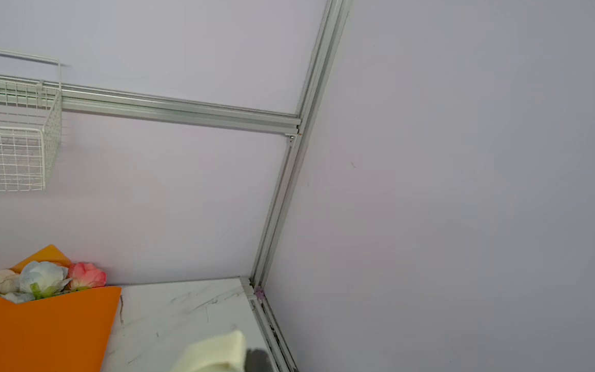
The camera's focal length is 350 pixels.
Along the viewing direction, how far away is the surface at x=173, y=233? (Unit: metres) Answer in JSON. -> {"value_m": 0.717}
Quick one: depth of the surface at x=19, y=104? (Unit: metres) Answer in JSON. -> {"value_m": 0.462}
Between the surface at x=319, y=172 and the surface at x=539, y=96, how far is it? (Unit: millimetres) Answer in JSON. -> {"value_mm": 371}
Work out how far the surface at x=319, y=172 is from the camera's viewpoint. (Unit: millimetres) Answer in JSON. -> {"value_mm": 688}
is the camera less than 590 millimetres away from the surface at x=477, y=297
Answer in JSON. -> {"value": true}
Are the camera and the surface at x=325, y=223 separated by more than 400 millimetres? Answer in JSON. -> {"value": true}
